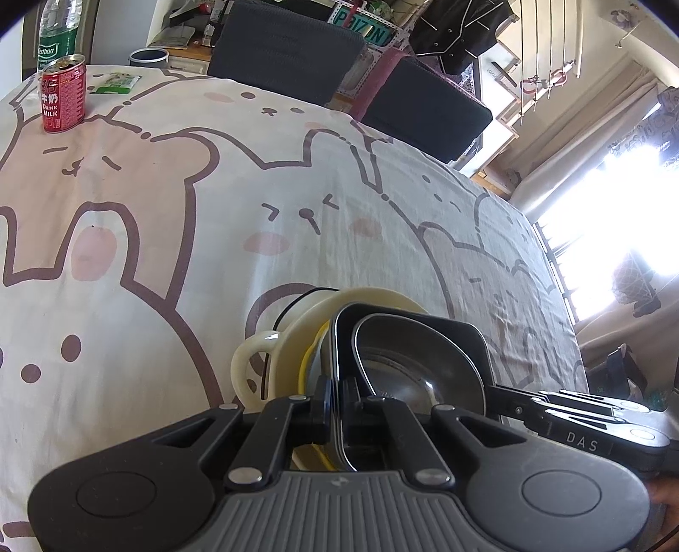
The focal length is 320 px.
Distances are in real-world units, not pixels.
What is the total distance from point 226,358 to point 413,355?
143 mm

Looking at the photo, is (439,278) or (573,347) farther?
(573,347)

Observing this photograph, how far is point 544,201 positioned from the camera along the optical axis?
7.704ft

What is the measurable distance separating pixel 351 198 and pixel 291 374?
0.944 feet

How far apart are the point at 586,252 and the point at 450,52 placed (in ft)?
6.54

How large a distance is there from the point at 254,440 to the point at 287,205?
0.31 metres

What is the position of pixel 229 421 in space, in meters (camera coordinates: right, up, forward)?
(-0.031, -0.031, 0.082)

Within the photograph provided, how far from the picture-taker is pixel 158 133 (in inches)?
11.93

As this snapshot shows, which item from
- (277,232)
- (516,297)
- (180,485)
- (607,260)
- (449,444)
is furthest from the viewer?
(607,260)

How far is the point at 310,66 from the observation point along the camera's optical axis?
69.2 cm

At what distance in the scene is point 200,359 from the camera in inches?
9.08

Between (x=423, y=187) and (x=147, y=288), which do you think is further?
(x=423, y=187)

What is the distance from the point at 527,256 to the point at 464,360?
0.56 metres

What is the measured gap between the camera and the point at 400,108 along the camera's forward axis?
34.82 inches

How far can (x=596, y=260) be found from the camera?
6.599 ft

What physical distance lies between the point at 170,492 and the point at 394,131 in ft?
3.81

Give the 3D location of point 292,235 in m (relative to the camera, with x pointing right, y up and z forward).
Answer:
(-0.049, 0.079, 0.328)

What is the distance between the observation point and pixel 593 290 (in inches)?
79.30

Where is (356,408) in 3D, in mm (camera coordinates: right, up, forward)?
(6, -34, 106)

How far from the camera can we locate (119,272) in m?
0.22

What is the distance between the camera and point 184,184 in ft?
0.96

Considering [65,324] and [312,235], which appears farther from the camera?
[312,235]

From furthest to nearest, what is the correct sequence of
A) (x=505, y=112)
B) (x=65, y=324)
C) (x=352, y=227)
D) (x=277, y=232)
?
(x=505, y=112)
(x=352, y=227)
(x=277, y=232)
(x=65, y=324)
